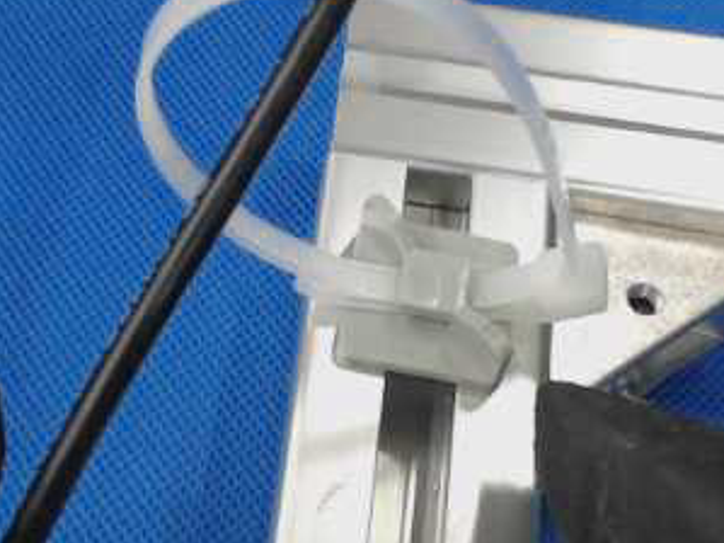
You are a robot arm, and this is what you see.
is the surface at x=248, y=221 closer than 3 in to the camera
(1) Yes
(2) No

(2) No

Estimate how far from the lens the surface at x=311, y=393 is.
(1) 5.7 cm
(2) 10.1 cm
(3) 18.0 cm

(3) 18.0 cm

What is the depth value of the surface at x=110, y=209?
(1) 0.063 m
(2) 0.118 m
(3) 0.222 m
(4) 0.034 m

(3) 0.222 m

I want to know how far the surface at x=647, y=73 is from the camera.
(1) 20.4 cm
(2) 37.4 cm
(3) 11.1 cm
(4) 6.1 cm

(1) 20.4 cm

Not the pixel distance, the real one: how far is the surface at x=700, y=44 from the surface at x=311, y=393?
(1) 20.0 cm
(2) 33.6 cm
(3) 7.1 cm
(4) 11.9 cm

(3) 7.1 cm

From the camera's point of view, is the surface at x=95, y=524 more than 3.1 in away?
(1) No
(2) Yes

(2) Yes

